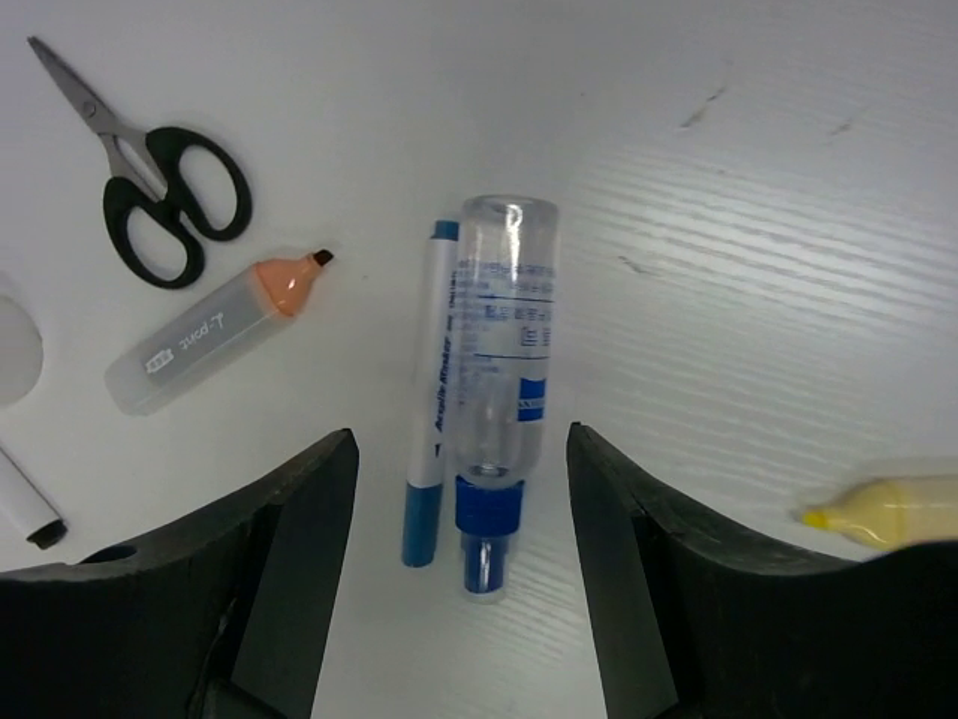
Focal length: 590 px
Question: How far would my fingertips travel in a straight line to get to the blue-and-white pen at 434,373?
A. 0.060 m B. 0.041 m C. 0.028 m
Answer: A

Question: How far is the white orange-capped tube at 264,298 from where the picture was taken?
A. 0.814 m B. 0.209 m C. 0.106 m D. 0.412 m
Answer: B

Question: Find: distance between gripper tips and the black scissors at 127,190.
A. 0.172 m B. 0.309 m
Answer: A

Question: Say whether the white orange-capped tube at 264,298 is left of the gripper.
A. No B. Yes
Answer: B

